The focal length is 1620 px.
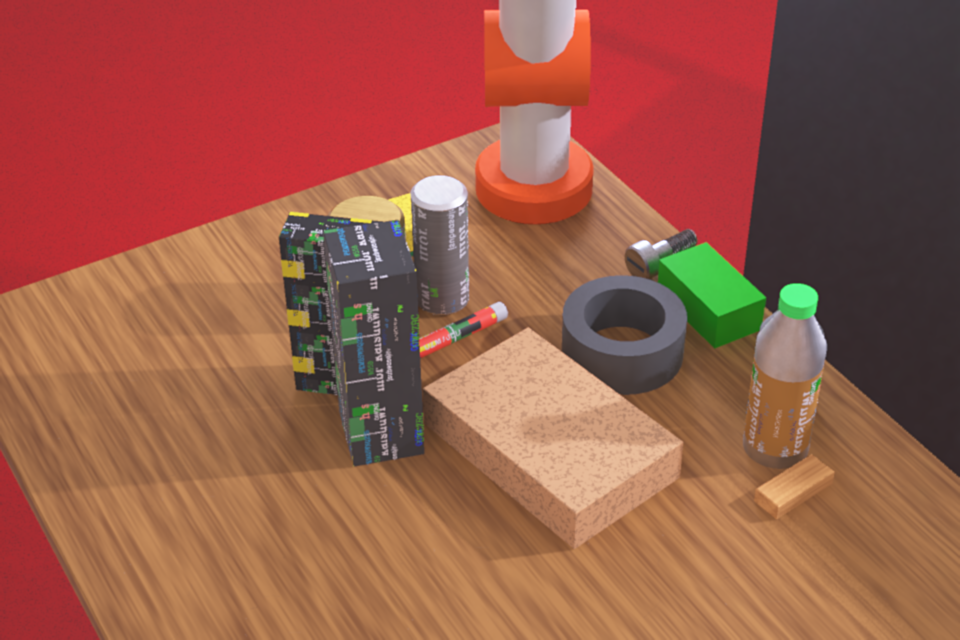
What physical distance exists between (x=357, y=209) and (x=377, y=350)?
22.6 cm

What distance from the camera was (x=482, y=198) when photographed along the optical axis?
1697 millimetres

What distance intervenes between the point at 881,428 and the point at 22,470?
762mm

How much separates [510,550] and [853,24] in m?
0.844

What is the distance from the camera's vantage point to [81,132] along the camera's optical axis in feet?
9.818

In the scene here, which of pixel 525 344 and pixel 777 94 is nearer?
pixel 525 344

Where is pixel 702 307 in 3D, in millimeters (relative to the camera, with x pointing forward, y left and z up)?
(1528, -210, 12)

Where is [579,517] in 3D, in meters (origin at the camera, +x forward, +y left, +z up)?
(1.323, -0.081, -0.161)

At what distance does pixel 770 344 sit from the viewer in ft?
4.399

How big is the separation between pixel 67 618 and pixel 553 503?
3.362 ft

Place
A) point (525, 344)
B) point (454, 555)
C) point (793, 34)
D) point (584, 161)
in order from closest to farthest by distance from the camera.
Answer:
1. point (454, 555)
2. point (525, 344)
3. point (584, 161)
4. point (793, 34)

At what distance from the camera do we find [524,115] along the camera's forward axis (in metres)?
1.624

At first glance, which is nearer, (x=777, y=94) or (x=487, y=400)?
(x=487, y=400)

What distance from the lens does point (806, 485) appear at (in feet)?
4.513

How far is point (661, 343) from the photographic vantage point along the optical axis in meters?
1.467

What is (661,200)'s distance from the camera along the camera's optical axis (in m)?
2.817

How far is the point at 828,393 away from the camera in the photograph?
1.485m
